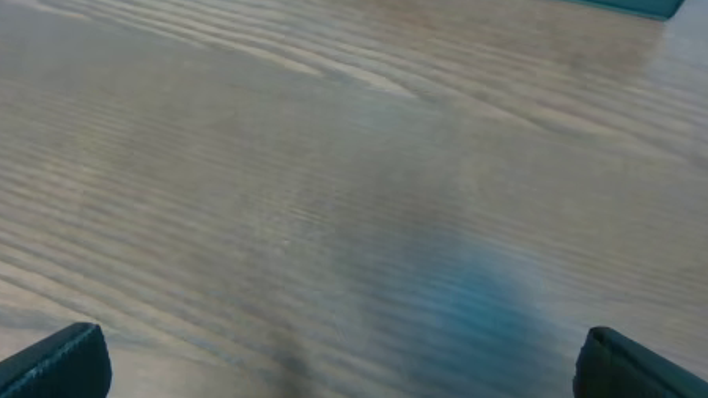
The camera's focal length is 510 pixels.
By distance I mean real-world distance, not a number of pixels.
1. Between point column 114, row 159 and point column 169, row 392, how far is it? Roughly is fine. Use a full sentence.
The actual distance between point column 169, row 392 and point column 114, row 159 is close to 13 centimetres.
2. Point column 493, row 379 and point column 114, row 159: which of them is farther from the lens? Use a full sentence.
Measured from the camera, the farther of point column 493, row 379 and point column 114, row 159 is point column 114, row 159.
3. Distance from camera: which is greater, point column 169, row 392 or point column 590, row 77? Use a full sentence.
Of the pair point column 169, row 392 and point column 590, row 77, the one farther out is point column 590, row 77.
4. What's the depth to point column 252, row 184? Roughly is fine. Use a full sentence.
From the viewpoint of this photo, point column 252, row 184 is 26 centimetres away.
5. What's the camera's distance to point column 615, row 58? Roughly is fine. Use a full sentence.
Relative to the camera, point column 615, row 58 sits at a depth of 35 centimetres.
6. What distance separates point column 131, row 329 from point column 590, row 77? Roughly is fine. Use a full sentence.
A string stretched from point column 131, row 329 to point column 590, row 77 would measure 31 centimetres.
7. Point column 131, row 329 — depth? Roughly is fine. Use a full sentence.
From where the picture was taken, point column 131, row 329 is about 21 centimetres away.
